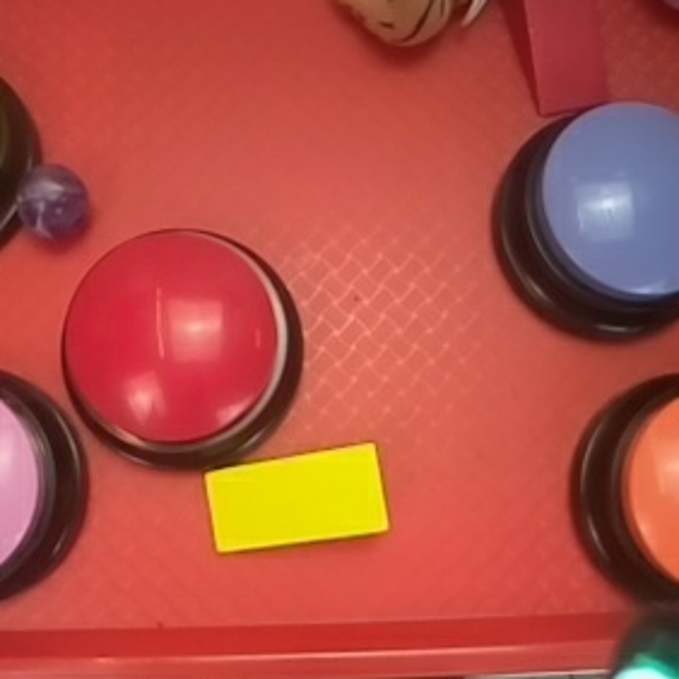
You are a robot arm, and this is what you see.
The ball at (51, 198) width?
2.6cm
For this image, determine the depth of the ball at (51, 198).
27.6cm
